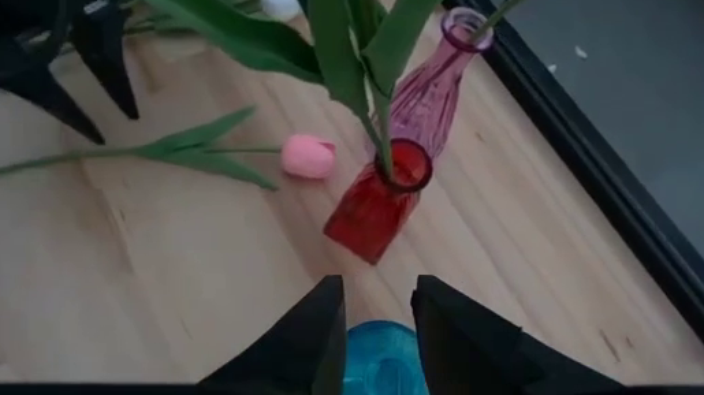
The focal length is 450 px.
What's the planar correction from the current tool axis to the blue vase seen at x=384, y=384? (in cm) 1.3 cm right, 11.5 cm down
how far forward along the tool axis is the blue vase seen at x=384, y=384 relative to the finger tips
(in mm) 100 mm
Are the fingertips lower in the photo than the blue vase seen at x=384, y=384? no
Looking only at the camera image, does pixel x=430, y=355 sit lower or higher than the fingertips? lower
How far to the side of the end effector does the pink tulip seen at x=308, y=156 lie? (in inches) 1.5 in left
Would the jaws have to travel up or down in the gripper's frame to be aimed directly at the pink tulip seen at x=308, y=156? down
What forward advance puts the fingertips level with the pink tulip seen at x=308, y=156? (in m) 0.259 m
